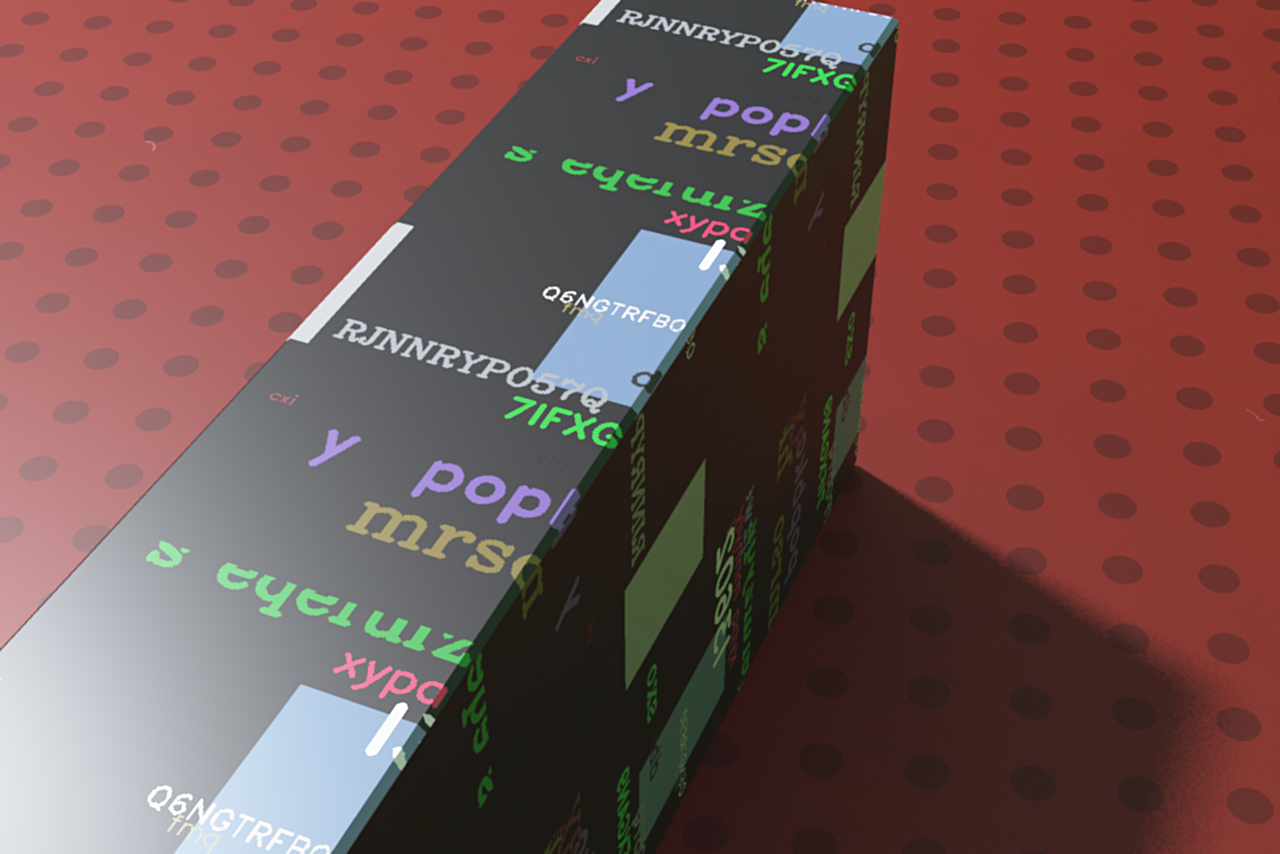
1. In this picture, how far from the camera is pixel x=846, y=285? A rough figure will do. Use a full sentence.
The camera is separated from pixel x=846, y=285 by 11 inches.
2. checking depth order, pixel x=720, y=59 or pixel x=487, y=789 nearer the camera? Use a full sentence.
In the comparison between pixel x=720, y=59 and pixel x=487, y=789, the closer to the camera is pixel x=487, y=789.
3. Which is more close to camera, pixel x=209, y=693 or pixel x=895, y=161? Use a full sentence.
Of pixel x=209, y=693 and pixel x=895, y=161, the one in front from the camera's view is pixel x=209, y=693.
